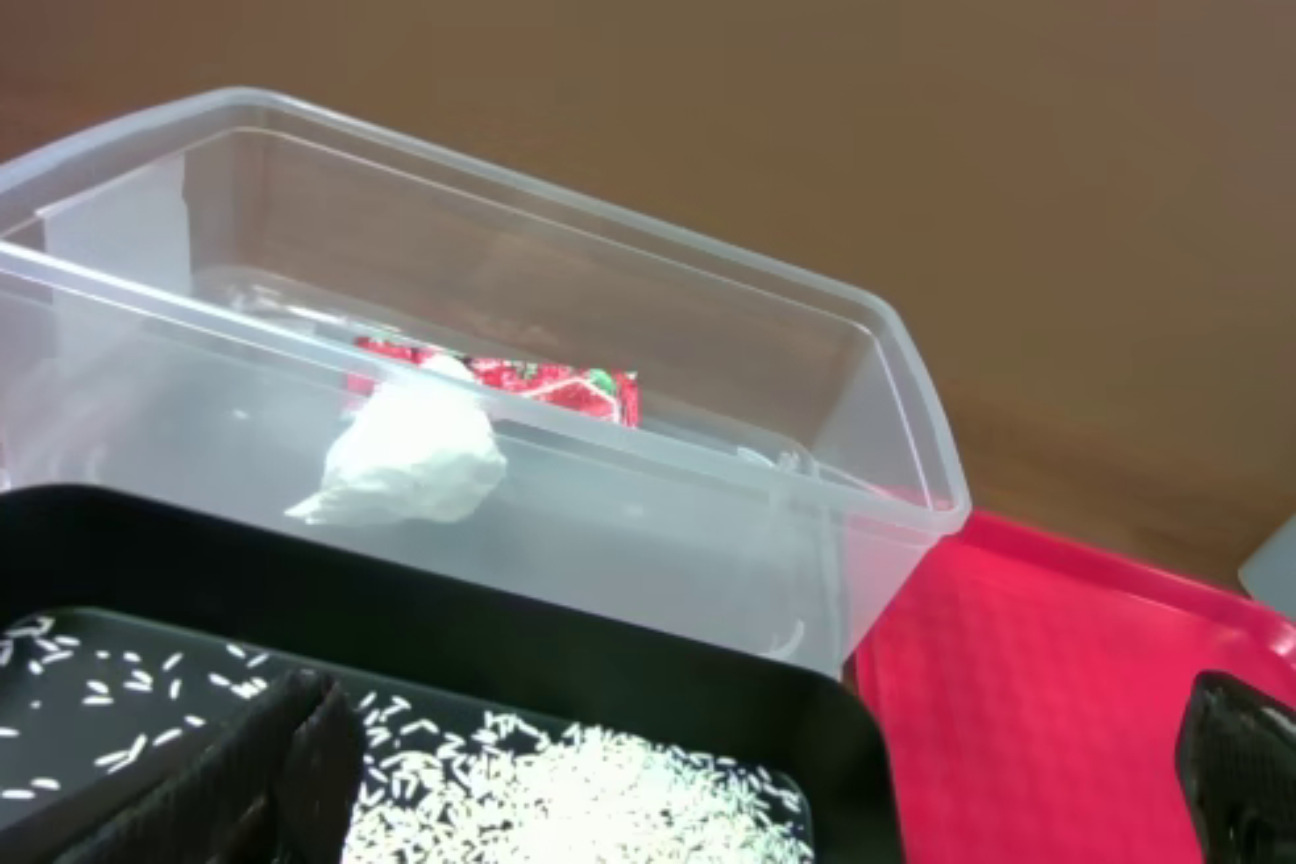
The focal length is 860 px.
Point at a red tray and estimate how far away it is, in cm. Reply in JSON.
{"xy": [1041, 644], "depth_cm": 41.1}
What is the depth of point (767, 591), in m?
0.292
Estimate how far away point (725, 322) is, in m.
0.422
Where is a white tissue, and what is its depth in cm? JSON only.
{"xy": [414, 462], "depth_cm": 25.6}
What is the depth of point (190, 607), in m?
0.257
